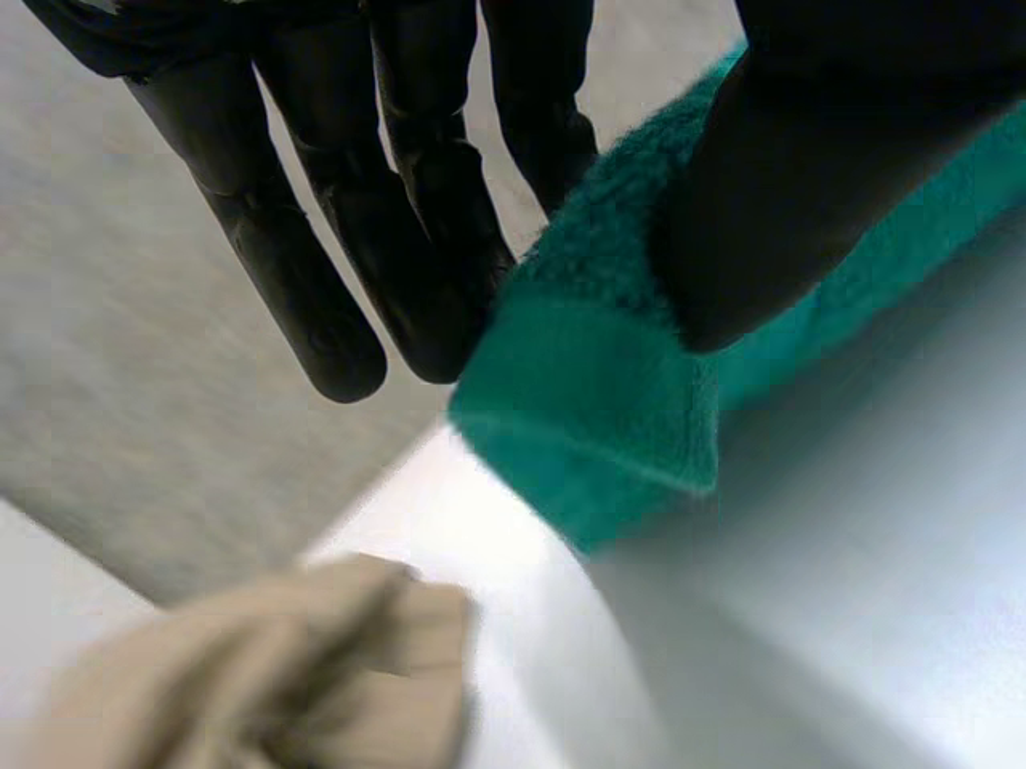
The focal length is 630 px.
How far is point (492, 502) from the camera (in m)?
0.470
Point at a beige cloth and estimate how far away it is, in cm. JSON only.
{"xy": [308, 705], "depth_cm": 28.6}
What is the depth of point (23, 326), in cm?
56.3
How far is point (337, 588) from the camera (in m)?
0.335
